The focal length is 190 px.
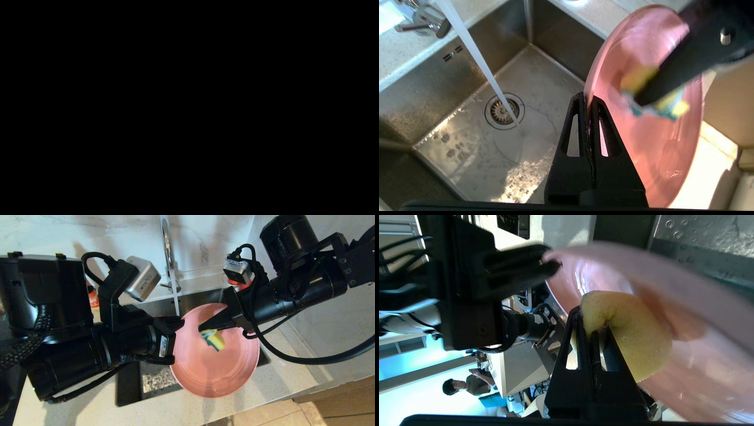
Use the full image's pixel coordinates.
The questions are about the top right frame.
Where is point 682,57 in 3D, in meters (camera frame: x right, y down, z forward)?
(0.081, -0.035, 0.132)

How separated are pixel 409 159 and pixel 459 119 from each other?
150mm

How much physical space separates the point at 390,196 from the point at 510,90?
37.3 centimetres

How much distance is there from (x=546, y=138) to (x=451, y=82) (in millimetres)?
291

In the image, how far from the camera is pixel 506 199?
49.9 cm

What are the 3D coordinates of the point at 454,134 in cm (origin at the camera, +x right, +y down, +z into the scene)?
(-32.1, 7.6, 54.1)

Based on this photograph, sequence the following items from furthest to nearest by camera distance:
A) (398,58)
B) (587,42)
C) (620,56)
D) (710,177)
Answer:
(710,177) → (587,42) → (398,58) → (620,56)

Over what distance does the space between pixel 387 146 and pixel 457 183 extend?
179 mm

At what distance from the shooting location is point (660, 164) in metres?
0.240

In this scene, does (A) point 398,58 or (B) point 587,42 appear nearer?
(A) point 398,58

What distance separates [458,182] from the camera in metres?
0.503

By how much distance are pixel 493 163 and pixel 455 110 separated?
0.636ft

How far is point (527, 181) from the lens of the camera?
0.518 meters

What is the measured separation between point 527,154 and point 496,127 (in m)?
0.127

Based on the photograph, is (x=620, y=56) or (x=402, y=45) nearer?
(x=620, y=56)

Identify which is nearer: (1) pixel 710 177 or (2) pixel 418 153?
(2) pixel 418 153

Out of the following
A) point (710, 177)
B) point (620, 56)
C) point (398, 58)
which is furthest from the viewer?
point (710, 177)

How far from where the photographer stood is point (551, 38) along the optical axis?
58.1 centimetres

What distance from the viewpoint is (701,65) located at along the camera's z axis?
129 millimetres

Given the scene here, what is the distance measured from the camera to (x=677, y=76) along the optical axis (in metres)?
0.136

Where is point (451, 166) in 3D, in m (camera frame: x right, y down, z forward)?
(-0.313, 0.159, 0.513)

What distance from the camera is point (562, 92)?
628 mm

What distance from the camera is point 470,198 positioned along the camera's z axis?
1.617 feet
